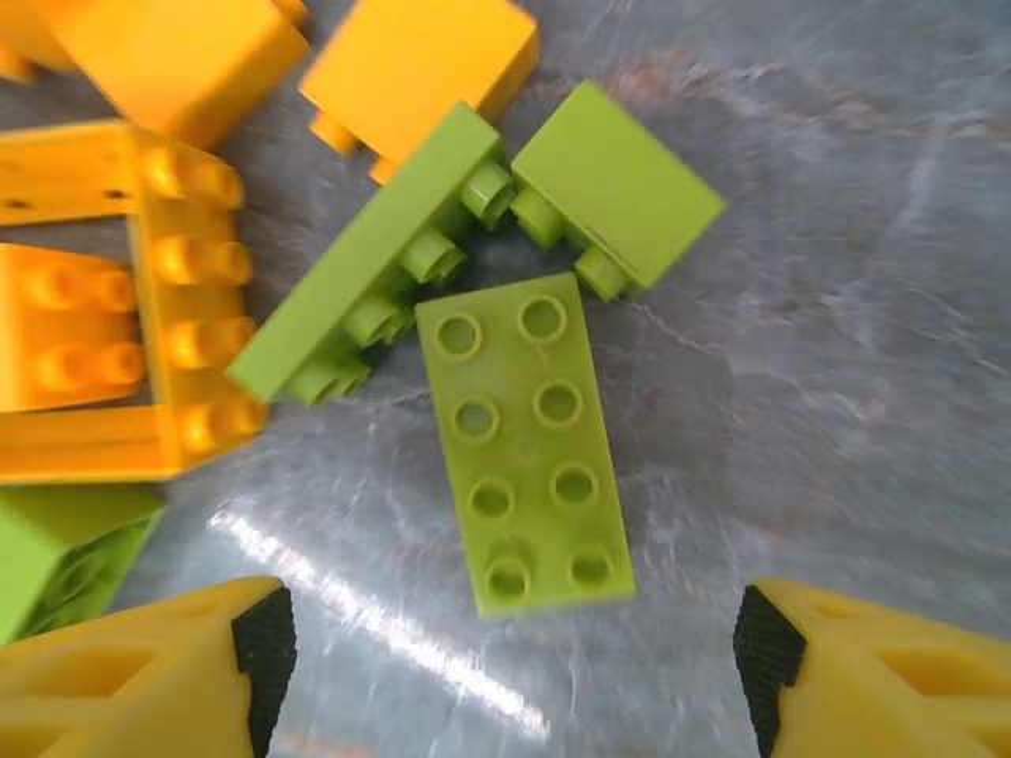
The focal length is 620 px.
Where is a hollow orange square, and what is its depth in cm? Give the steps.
Pixel: (95, 300)
Edge pixels: (72, 253), (72, 405)
Size in pixels = 405 − 253 = 152 px
Real size ≈ 3.1 cm
Depth = focal length × real size / size in pixels = 620 × 3.1 / 152 = 12.6 cm
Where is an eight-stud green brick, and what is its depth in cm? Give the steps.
Pixel: (529, 442)
Edge pixels: (494, 288), (559, 605)
Size in pixels = √((559 − 494)² + (605 − 288)²) = 324 px
Real size ≈ 6.3 cm
Depth = focal length × real size / size in pixels = 620 × 6.3 / 324 = 12.1 cm
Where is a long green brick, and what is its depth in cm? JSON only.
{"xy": [372, 253], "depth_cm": 10.7}
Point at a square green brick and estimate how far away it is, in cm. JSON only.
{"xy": [624, 182], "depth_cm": 10.3}
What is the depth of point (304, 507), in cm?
14.4
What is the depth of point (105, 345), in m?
0.131
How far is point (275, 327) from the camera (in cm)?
11.0
